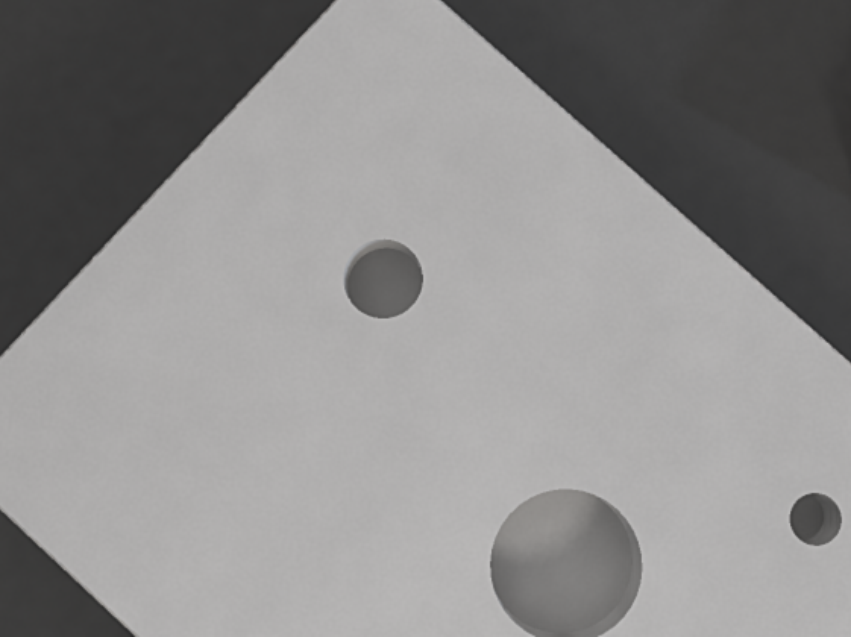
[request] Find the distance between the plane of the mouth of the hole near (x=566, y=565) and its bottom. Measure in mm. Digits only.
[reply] 14
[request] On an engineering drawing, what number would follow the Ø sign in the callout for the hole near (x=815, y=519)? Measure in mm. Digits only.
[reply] 9
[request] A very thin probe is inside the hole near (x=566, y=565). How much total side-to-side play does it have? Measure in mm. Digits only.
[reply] 25
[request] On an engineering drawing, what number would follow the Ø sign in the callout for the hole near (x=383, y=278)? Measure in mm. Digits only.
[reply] 13
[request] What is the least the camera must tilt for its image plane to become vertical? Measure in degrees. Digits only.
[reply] 85
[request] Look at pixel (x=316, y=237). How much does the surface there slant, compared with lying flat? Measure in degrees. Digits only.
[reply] 0
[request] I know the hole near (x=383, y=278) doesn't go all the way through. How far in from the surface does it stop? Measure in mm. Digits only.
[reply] 12
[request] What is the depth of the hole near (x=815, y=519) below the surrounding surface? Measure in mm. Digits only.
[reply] 12
